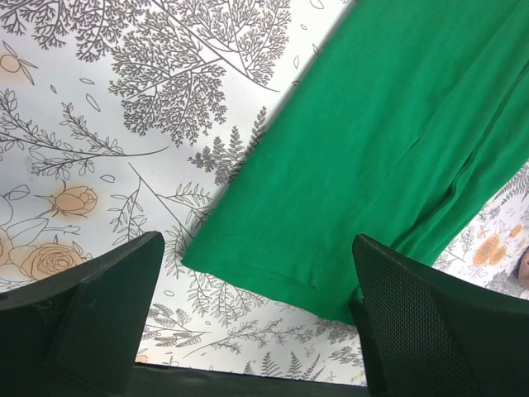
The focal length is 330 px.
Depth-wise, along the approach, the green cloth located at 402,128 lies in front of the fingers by 0.115 m.
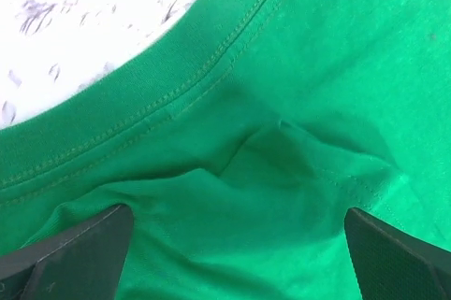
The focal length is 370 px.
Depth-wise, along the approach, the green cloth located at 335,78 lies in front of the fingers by 0.053 m.
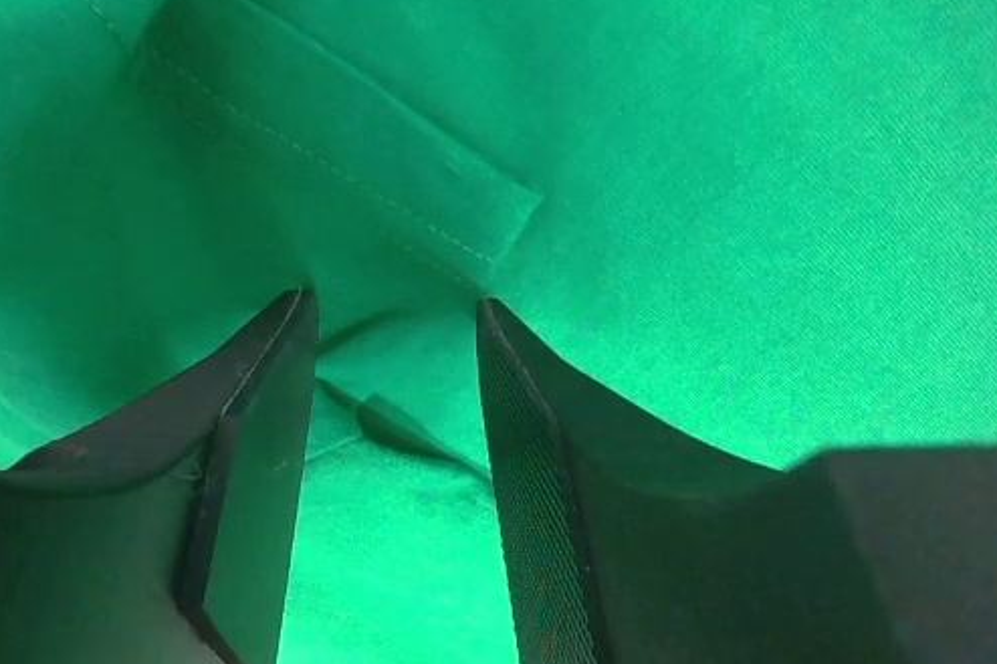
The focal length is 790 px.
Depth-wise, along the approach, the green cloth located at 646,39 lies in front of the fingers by 0.019 m.
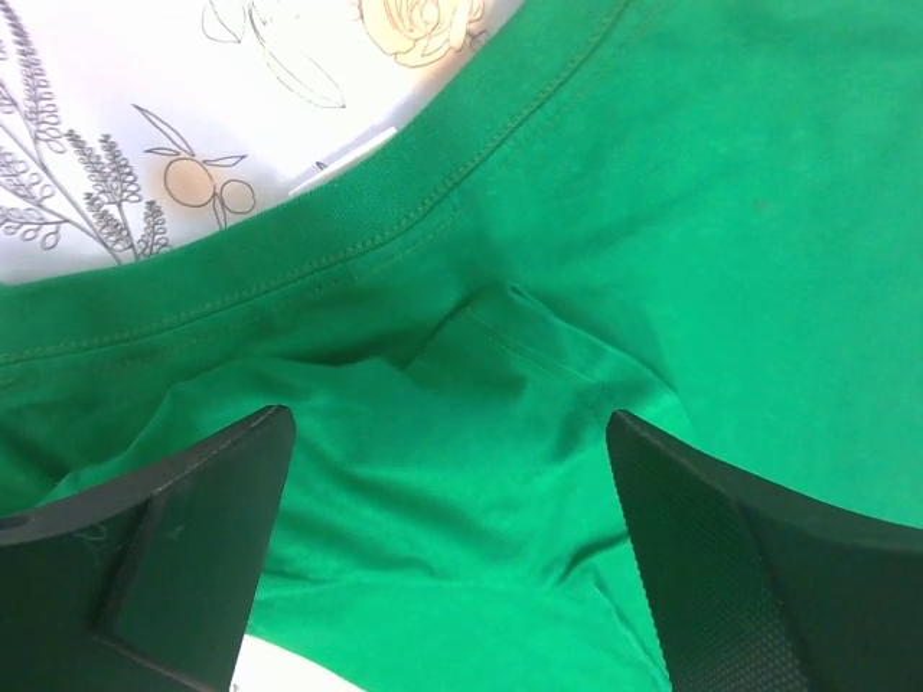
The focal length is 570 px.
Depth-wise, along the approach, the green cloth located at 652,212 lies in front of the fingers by 0.058 m.
